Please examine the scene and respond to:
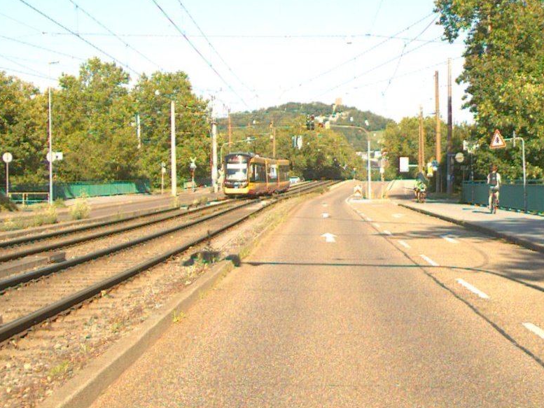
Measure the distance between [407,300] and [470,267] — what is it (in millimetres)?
6383

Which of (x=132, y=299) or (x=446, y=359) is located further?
(x=132, y=299)

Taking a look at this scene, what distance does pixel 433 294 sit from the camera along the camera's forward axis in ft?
51.5

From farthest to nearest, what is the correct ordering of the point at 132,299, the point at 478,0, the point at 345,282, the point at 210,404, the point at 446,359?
1. the point at 478,0
2. the point at 345,282
3. the point at 132,299
4. the point at 446,359
5. the point at 210,404

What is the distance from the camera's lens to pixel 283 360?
9.85 meters

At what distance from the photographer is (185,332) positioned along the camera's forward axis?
38.2ft

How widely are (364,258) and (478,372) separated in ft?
45.3

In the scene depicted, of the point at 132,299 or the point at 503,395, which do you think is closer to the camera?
the point at 503,395

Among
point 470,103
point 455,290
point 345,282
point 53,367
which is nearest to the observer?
point 53,367

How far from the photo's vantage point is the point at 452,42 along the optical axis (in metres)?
77.1

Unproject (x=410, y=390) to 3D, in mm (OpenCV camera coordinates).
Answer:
(1036, 1327, 8420)

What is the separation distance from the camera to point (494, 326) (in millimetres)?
12174

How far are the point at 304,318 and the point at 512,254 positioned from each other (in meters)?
13.0

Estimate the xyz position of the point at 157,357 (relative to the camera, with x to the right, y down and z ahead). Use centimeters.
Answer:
(-99, 127, 999)

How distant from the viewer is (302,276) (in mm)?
18608

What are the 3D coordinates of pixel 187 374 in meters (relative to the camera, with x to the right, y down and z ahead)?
(-0.67, 1.29, 9.09)

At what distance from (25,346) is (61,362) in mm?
1686

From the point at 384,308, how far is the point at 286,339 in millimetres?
2990

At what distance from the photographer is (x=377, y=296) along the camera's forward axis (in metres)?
15.3

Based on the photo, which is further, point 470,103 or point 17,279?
point 470,103

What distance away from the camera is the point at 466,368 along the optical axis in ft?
31.0

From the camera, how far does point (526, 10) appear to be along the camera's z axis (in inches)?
2675

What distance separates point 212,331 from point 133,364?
2.33 m
